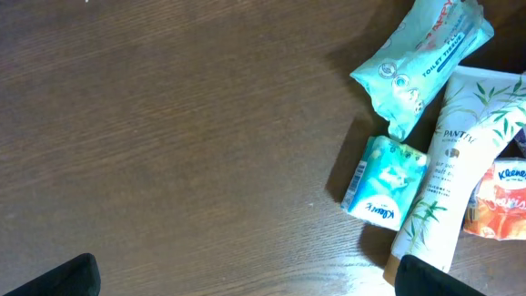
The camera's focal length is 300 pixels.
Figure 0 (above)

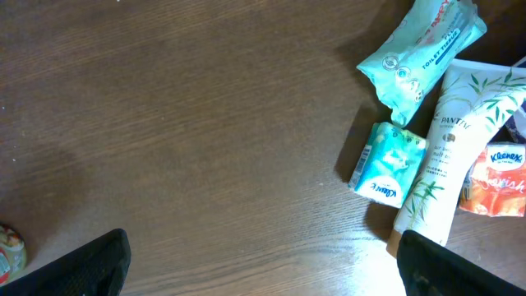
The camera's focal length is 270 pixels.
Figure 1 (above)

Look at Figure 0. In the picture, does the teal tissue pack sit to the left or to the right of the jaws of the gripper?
Right.
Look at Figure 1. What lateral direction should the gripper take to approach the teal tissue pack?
Right.
